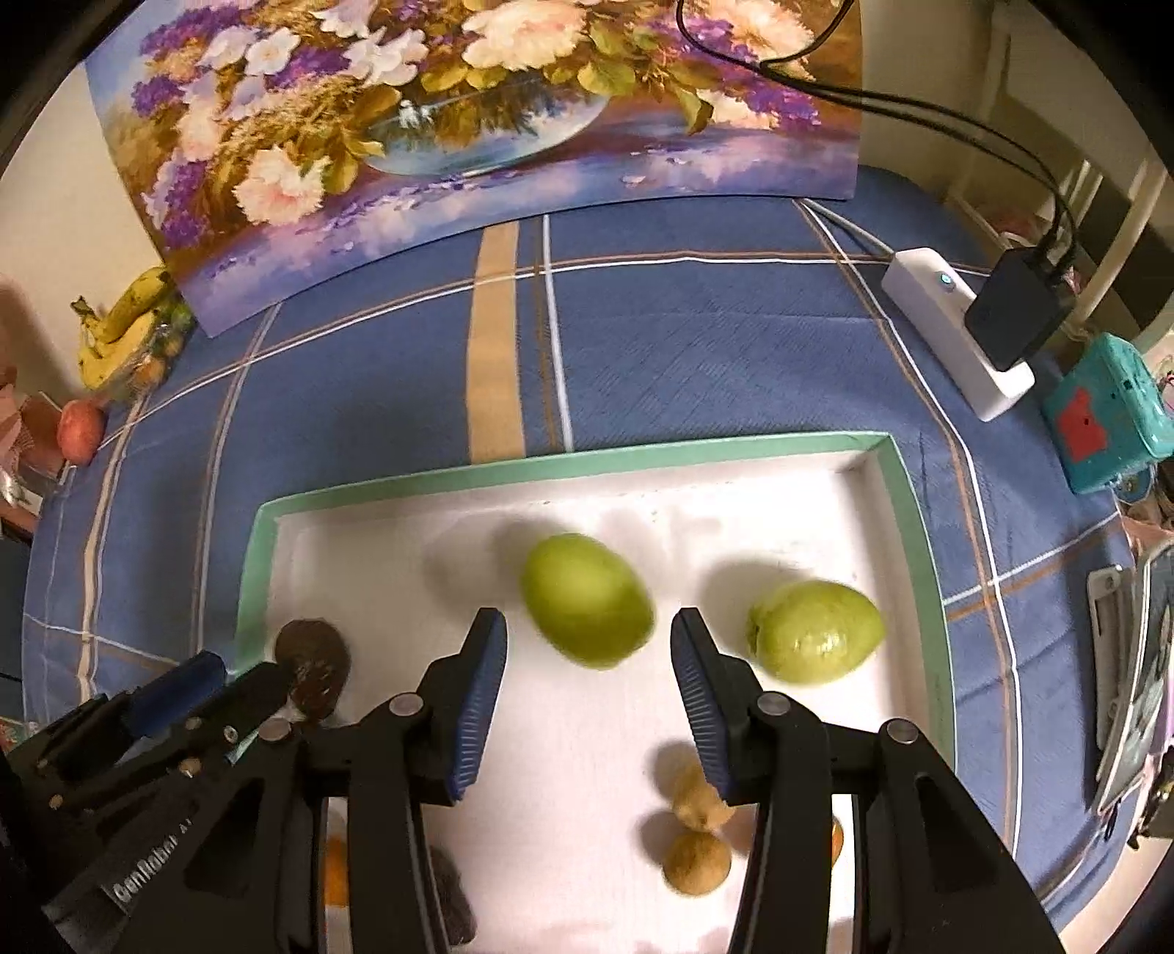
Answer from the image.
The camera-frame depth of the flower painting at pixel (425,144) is 215 millimetres.
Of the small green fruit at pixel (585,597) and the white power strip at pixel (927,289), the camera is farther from the white power strip.
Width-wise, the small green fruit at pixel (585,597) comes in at 45 millimetres.
